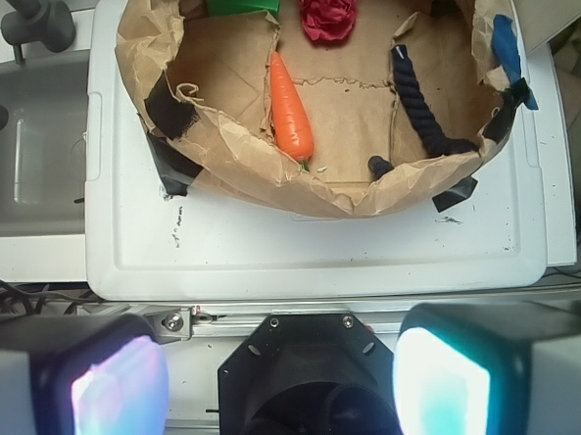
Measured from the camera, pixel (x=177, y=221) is 11 inches away.
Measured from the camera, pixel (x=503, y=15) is 7 inches away.
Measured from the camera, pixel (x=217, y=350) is 11 inches away.
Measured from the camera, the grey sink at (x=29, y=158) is 14 inches away.
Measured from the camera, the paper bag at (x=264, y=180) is 6 inches away.
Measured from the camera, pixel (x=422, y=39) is 11 inches away.
